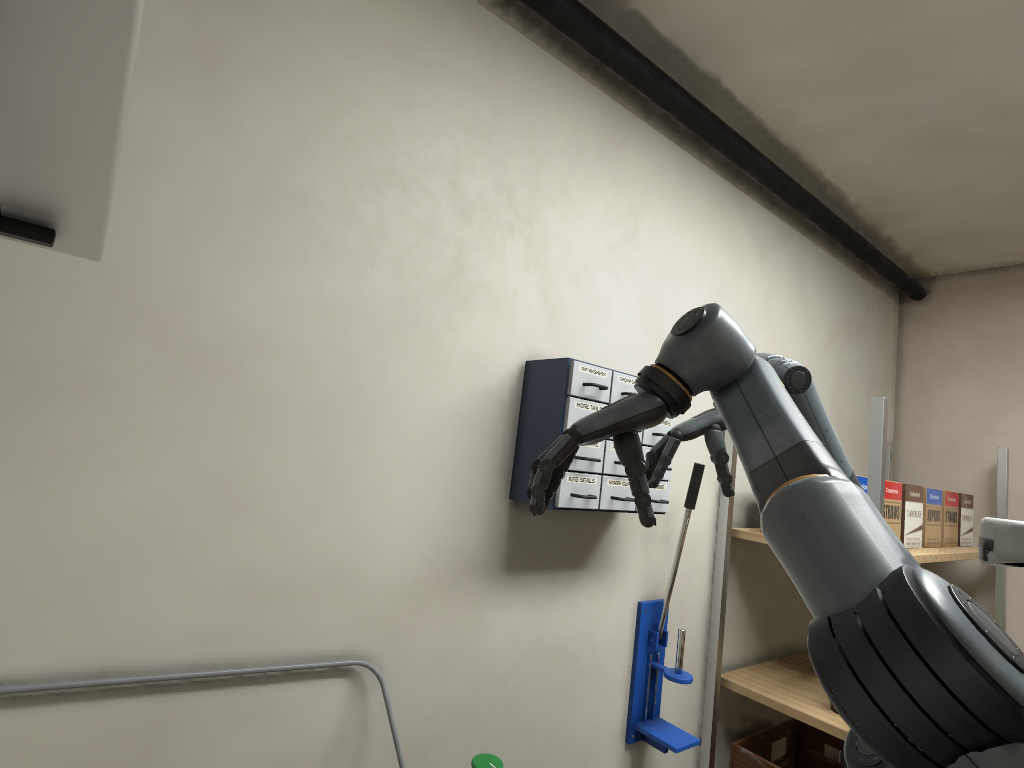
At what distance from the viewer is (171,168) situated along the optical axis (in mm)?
830

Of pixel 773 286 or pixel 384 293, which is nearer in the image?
pixel 384 293

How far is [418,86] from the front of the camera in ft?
3.576

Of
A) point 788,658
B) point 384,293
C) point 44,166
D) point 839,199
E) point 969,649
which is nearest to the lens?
point 969,649

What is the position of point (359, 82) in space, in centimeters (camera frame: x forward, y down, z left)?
(101.5, -55.1, 27.9)

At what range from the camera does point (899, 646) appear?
0.982ft

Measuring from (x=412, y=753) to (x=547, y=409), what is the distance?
70.8cm

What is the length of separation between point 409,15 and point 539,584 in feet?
3.981

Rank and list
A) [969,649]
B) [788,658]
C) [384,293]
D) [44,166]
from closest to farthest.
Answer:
[969,649]
[44,166]
[384,293]
[788,658]

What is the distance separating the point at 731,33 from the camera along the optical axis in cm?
133.0

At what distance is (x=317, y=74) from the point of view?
38.09 inches

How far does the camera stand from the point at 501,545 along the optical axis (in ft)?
3.917

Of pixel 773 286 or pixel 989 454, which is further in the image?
pixel 989 454

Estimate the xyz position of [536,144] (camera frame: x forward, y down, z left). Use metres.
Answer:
(1.277, -0.551, -0.056)

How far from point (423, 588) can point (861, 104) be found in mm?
1676

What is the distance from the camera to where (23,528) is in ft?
2.362

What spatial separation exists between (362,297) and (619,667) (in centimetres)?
111.4

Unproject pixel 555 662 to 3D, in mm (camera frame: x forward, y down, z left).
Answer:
(1283, 644, -101)

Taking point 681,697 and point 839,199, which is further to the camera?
point 839,199

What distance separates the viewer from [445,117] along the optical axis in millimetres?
1127

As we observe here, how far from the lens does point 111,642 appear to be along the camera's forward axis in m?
0.774

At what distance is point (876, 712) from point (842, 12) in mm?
1471

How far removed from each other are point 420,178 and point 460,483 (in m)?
0.612
